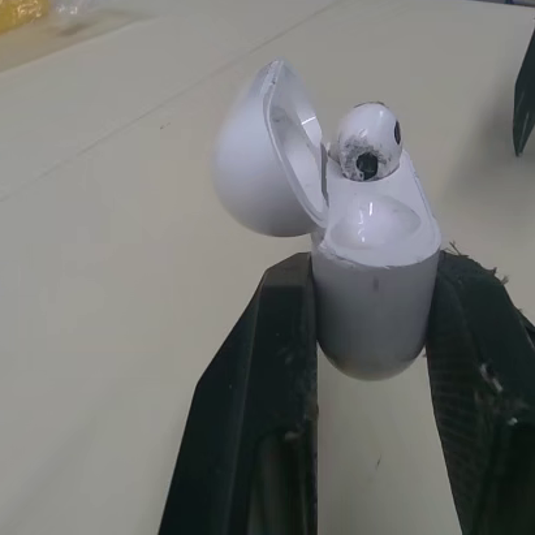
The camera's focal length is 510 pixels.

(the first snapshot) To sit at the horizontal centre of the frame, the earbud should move left.
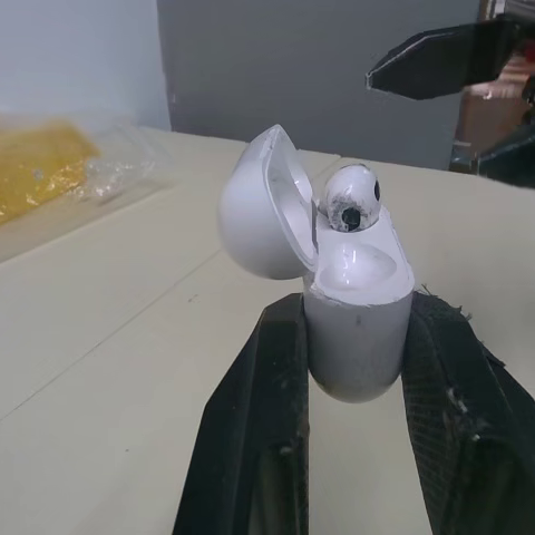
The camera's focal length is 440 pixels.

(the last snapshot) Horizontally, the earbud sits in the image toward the right.
